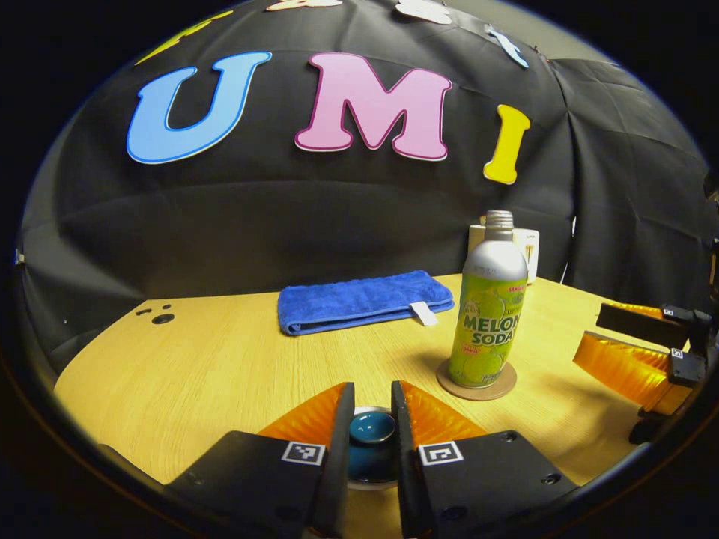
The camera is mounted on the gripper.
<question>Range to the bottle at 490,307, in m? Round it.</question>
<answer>0.18</answer>
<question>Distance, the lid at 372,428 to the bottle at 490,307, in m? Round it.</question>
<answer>0.15</answer>
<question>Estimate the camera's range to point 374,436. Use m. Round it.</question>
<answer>0.09</answer>
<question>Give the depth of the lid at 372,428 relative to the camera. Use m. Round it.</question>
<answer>0.10</answer>
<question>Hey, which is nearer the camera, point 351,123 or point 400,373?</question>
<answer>point 400,373</answer>
